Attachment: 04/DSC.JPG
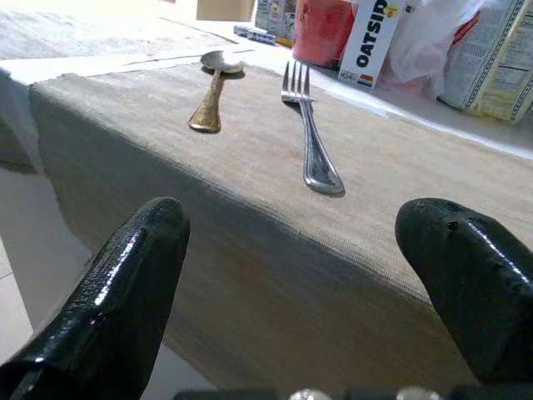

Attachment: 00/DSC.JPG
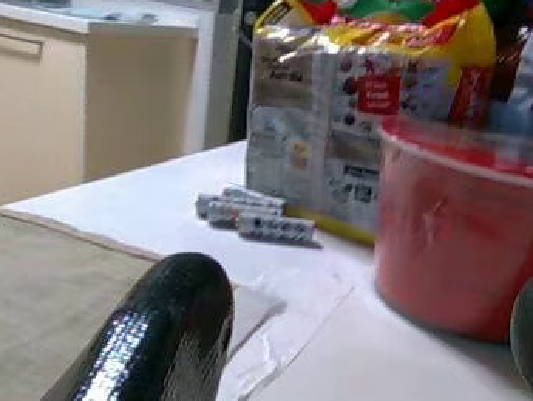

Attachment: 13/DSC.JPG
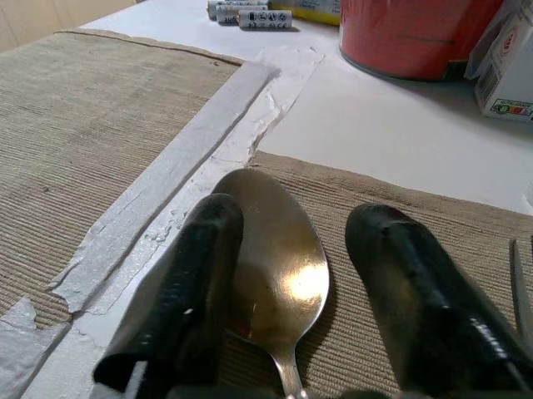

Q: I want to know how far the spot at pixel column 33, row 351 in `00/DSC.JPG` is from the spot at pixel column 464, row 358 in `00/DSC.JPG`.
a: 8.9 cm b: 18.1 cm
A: b
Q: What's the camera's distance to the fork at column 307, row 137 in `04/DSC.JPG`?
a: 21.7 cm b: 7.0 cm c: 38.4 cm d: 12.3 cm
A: a
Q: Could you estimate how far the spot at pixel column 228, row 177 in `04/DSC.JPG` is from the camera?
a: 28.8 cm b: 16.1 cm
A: b
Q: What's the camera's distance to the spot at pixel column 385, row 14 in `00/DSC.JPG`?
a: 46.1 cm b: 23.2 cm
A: a
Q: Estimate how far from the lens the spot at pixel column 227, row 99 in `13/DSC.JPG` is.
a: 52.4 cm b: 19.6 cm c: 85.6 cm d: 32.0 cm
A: b
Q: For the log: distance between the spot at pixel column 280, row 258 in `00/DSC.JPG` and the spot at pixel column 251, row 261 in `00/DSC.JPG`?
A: 2.0 cm
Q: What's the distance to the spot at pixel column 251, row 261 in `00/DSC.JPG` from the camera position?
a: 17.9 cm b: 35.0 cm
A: b
